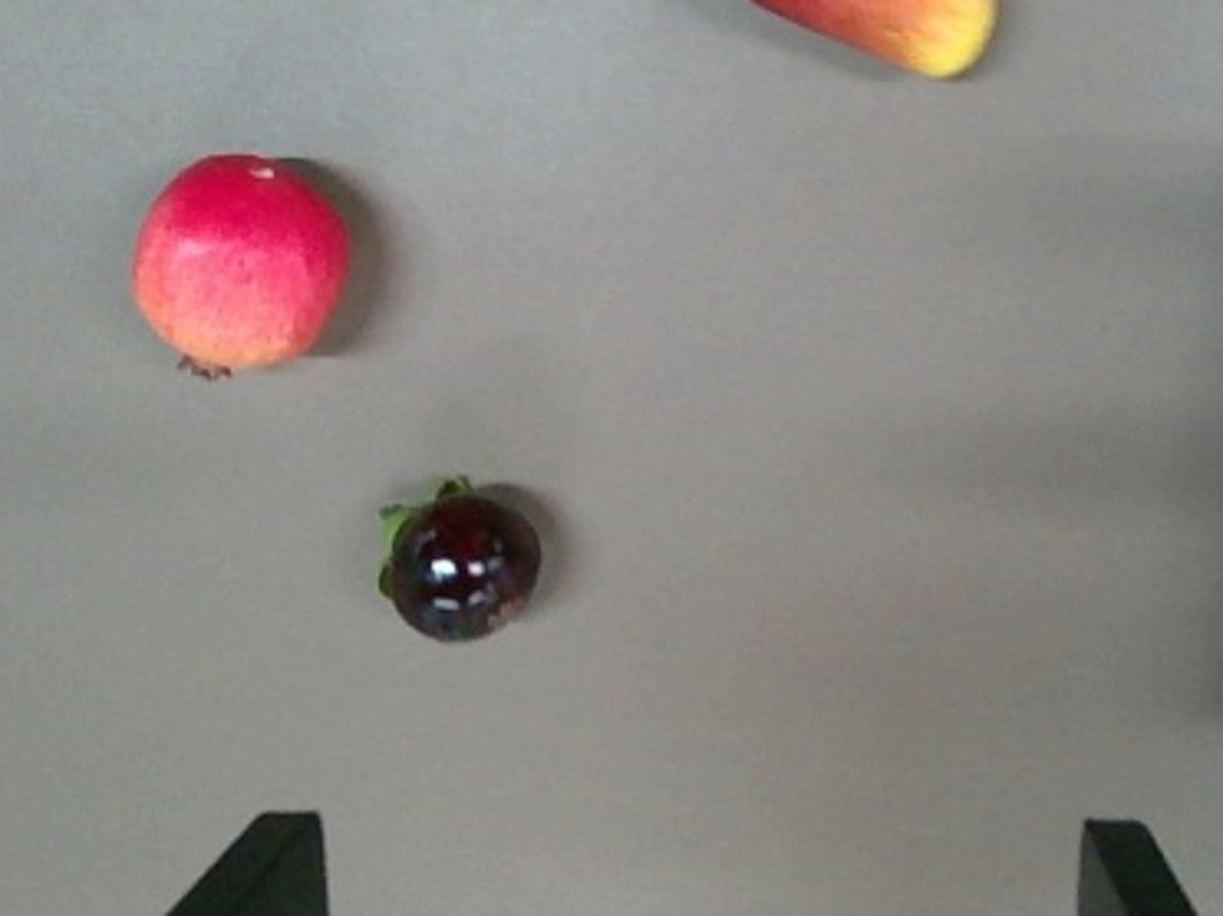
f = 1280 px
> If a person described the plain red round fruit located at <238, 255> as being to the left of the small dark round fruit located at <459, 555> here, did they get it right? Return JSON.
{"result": "yes"}
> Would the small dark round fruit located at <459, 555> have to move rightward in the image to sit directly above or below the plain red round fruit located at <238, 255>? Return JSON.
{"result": "no"}
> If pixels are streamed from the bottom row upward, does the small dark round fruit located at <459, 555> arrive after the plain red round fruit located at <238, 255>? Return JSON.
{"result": "no"}
